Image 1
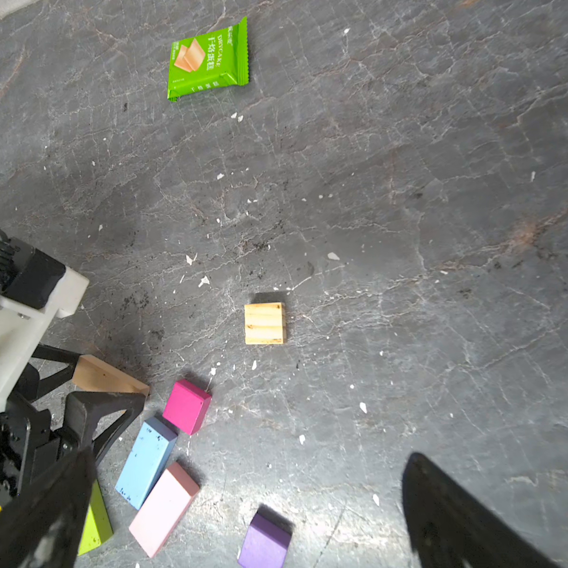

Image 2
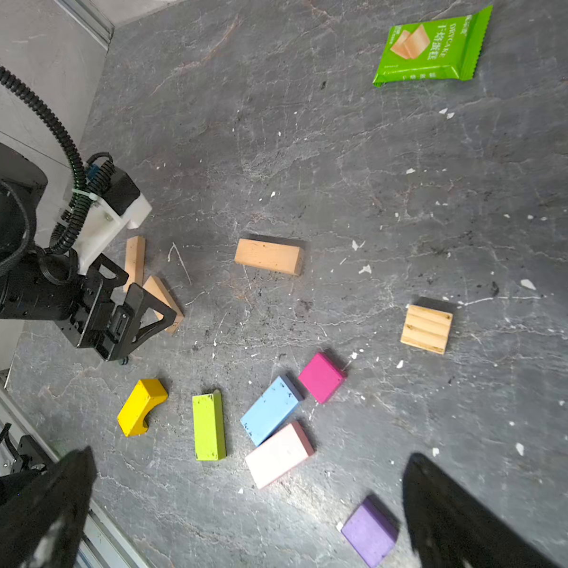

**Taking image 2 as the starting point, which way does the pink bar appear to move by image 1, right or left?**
left

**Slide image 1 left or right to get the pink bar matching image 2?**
right

